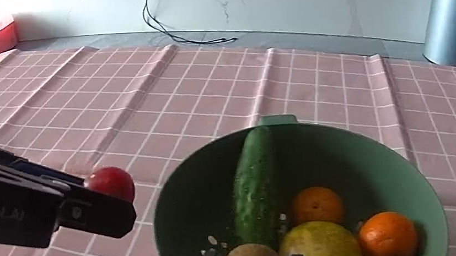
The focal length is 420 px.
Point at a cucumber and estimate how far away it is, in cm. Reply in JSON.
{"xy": [256, 194], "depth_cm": 29.2}
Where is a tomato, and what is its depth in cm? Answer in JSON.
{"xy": [110, 182], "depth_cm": 18.4}
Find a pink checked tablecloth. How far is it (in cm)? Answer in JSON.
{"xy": [96, 104], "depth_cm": 52.9}
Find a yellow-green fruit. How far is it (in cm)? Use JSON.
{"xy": [322, 252], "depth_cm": 25.8}
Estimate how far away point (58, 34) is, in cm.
185.8
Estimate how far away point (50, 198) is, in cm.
11.4
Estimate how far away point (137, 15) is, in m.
1.768
